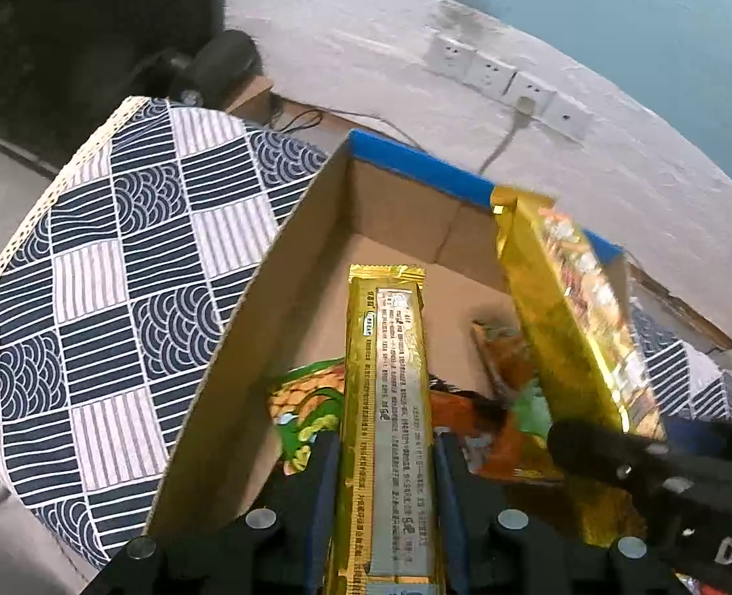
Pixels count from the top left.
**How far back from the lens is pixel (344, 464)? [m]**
0.111 m

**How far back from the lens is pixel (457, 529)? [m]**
0.075 m

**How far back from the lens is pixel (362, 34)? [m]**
0.713 m

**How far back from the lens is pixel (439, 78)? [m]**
0.740 m

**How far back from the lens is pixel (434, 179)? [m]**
0.282 m

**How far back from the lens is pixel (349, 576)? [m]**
0.084 m

